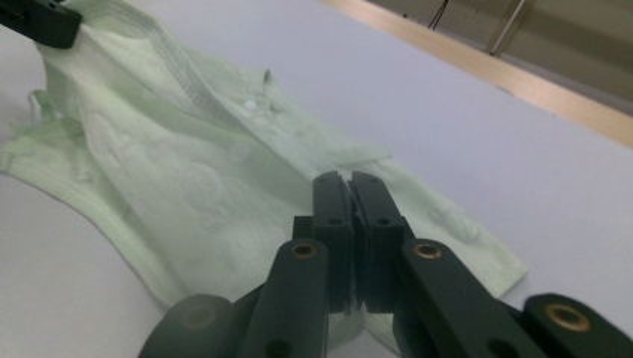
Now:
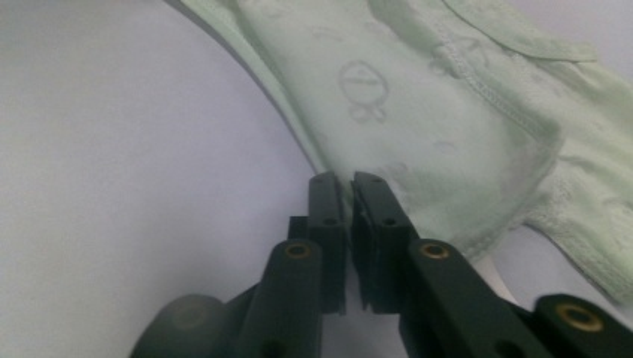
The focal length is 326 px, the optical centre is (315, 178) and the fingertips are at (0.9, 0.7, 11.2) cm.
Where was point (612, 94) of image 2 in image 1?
[401, 185]
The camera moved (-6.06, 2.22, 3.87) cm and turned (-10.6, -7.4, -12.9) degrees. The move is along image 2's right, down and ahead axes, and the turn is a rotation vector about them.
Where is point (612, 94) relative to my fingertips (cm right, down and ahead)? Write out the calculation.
In image 1: (401, 185)
Lens distortion: small
Without the rotation = (401, 185) rotated by (10.6, 7.4, 12.9) degrees = (451, 149)
Disparity in x = 451 − 612 = -161 px
Pixels from centre = 451 − 315 = 136 px
Depth = (focal length × move right − pixels from centre × move ahead) / disparity = (326 × (-6.06) − 136 × 3.87) / (-161) = (-1975.56 − 526.32) / (-161) = -2501.88 / (-161) = 15.5 cm
Right of the camera ≈ 14.3 cm
Down from the camera ≈ -4.1 cm
From the fingertips = (right, down, depth) − fingertips = (14.3, -4.1, 15.5) − (0.9, 0.7, 11.2) = (13.4, -4.8, 4.3) cm
Between the fingers? no
